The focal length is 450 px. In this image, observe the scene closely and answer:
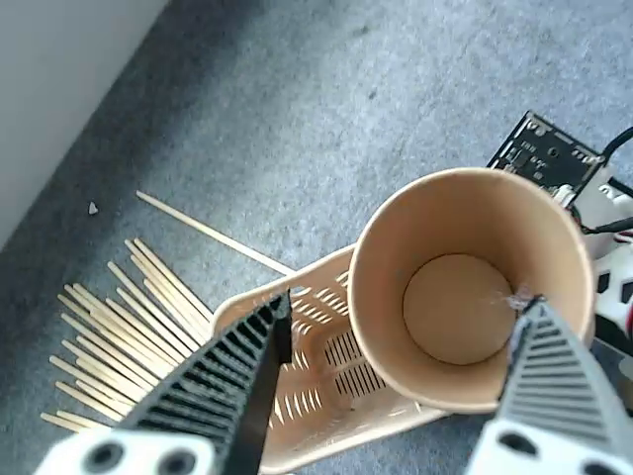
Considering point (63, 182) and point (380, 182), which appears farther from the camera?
point (63, 182)

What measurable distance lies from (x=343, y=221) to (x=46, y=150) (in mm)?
312

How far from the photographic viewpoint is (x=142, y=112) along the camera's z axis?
0.45 metres

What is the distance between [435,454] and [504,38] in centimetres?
33.1

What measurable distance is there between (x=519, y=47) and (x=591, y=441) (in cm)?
37.2

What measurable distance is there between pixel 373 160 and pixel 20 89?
0.33 m

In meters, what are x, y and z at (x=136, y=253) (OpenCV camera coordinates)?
(-0.164, 0.016, 0.410)

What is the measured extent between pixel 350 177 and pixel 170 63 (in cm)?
23.5

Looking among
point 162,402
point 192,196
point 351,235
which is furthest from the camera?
point 192,196

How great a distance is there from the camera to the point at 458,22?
0.39m

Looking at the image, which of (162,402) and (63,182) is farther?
(63,182)

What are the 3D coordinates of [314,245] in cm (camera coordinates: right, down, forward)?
(-0.2, 0.8, 37.0)

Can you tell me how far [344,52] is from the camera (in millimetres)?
413

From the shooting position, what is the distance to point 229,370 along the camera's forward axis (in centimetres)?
10.0

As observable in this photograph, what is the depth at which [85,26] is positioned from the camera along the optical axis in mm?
425

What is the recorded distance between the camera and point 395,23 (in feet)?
1.34

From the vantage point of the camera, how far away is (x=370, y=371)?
1.080 ft

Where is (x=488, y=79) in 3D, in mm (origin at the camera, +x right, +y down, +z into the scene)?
(142, -129, 370)

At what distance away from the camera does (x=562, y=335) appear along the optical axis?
10.2 centimetres

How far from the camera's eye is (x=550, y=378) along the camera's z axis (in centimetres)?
9.0

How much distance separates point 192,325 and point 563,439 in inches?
13.31

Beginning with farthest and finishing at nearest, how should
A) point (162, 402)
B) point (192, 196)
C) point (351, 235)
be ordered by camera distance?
point (192, 196), point (351, 235), point (162, 402)

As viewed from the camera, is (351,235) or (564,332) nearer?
(564,332)
